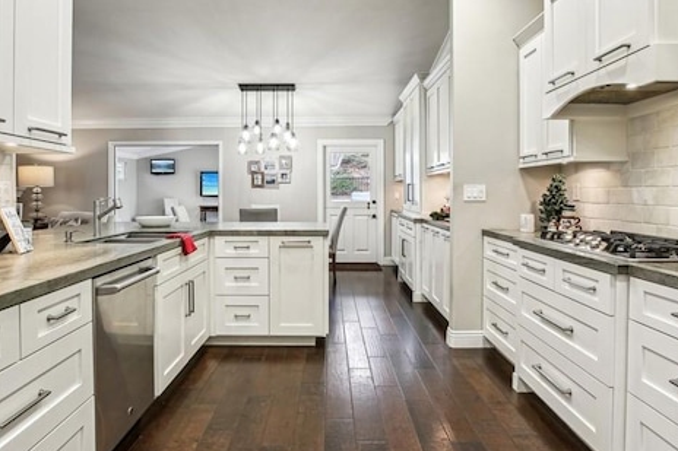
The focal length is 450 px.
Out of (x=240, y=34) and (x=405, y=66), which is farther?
(x=405, y=66)

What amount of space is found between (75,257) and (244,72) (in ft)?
13.6

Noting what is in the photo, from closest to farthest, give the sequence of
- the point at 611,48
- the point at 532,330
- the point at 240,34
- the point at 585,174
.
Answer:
the point at 611,48 < the point at 532,330 < the point at 585,174 < the point at 240,34

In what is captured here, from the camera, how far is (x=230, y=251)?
10.7 ft

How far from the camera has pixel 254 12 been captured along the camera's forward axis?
3843 mm

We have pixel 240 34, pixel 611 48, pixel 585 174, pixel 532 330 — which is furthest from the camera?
pixel 240 34

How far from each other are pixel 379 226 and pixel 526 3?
447 centimetres

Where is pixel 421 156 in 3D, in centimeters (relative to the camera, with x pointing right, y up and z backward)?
(90, 77, -490)

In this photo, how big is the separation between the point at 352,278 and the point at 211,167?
18.5 feet

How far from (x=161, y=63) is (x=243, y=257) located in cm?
317

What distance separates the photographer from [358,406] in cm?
243

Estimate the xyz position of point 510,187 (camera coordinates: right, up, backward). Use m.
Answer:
(1.23, 0.28, -3.25)

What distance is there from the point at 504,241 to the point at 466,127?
89cm

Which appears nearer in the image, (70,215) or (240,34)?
(240,34)

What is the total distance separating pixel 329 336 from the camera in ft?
11.8

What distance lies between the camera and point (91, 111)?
7.03 m

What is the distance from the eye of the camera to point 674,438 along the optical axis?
59.3 inches

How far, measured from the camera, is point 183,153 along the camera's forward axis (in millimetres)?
10340

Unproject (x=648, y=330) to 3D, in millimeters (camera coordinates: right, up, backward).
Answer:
(1068, -358, -1615)

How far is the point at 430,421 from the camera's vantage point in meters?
2.28

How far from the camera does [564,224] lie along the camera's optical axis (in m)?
2.93

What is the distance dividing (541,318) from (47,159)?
822 cm

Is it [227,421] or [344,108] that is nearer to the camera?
[227,421]
